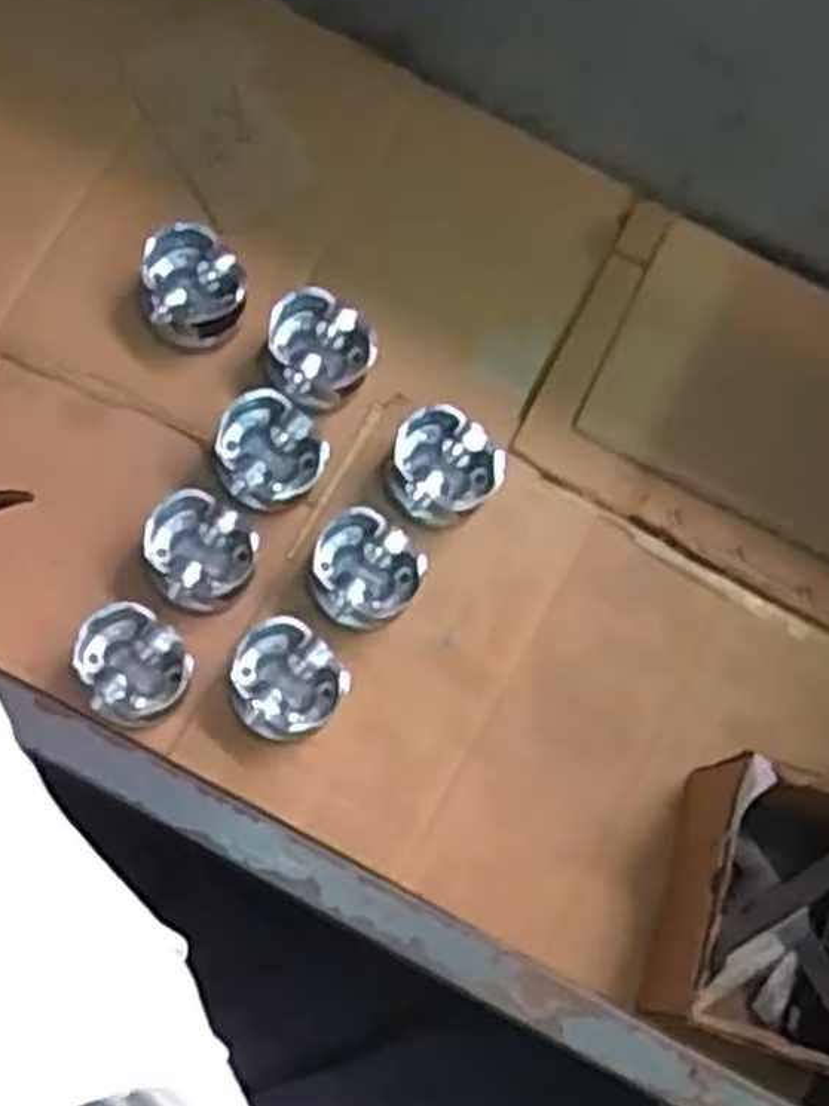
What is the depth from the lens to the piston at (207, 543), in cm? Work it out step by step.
Edge pixels: (198, 487), (198, 615)
Actual size across the view: about 9.9 cm
Apparent size = 615 - 487 = 128 px
Focal length: about 1120 px
Depth = focal length * actual size / apparent size = 1120 * 9.9 / 128 = 86.6 cm
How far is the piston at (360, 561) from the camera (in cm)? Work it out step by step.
Edge pixels: (403, 529), (320, 614)
Actual size across the view: about 9.3 cm
Apparent size = sqrt((403 - 320)^2 + (614 - 529)^2) = 119 px
Depth = focal length * actual size / apparent size = 1120 * 9.3 / 119 = 87.5 cm
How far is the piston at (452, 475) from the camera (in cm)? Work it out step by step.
Edge pixels: (441, 404), (441, 529)
Actual size across the view: about 10.0 cm
Apparent size = 529 - 404 = 125 px
Depth = focal length * actual size / apparent size = 1120 * 10.0 / 125 = 89.6 cm
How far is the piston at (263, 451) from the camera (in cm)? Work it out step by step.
Edge pixels: (269, 388), (269, 514)
Actual size across the view: about 10.0 cm
Apparent size = 514 - 388 = 126 px
Depth = focal length * actual size / apparent size = 1120 * 10.0 / 126 = 88.9 cm
